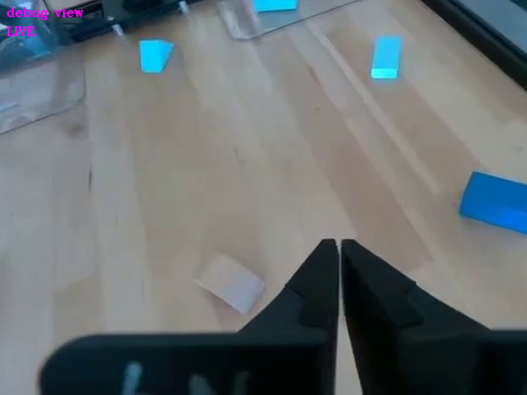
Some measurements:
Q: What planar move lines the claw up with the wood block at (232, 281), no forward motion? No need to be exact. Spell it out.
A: Left eight centimetres, then down eleven centimetres
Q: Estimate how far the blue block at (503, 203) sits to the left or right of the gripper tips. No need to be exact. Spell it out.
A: Right fifteen centimetres
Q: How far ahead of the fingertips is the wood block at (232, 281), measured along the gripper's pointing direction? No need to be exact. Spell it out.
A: Sixteen centimetres
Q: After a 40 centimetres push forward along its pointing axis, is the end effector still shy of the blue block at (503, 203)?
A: Nope
